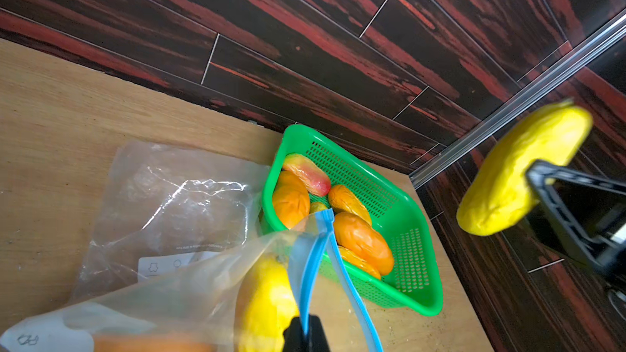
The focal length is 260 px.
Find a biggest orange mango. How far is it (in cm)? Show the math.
Position in the image: (356, 235)
Edge pixels: (355, 254), (373, 229)
Span in pixels = sqrt((373 - 355)**2 + (254 - 229)**2) = 31 px
Physical span ~ 5.5 cm
Depth = focal length * physical span / span in pixels = 260 * 5.5 / 31 = 46.1 cm
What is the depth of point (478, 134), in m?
0.76
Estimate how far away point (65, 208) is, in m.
0.31
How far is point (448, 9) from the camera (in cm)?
47.1
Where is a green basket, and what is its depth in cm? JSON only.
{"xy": [412, 278], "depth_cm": 51.9}
